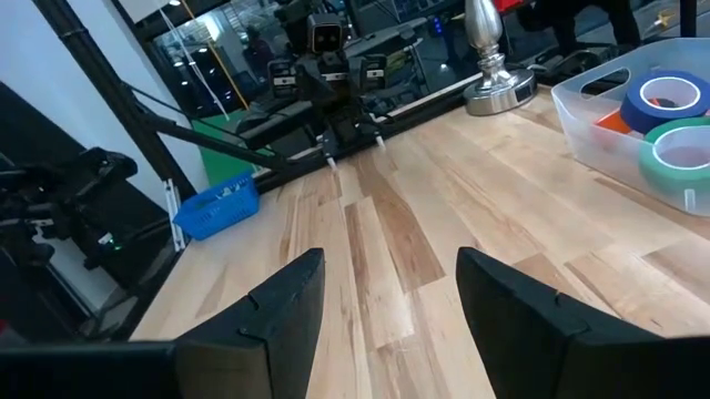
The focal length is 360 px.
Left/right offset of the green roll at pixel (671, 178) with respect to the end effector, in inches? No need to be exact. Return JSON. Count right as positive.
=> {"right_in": 10}
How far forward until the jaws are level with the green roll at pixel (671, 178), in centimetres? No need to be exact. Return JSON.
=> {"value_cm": 18}
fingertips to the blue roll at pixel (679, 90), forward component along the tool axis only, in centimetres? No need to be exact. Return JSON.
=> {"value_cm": 25}
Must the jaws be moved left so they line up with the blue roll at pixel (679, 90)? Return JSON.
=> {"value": false}
